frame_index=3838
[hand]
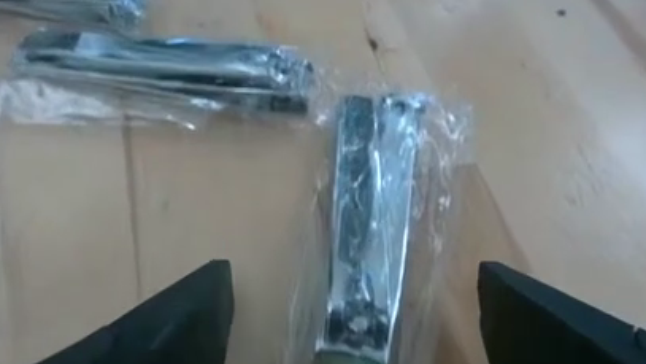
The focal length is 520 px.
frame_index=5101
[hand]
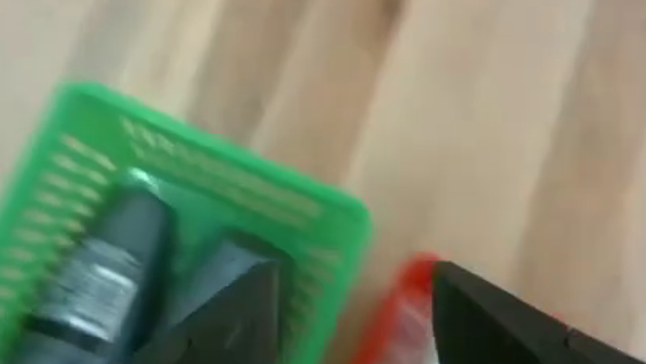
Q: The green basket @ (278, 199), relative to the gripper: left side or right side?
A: Left.
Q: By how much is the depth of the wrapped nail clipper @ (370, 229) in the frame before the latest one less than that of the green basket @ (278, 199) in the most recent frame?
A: 8 cm.
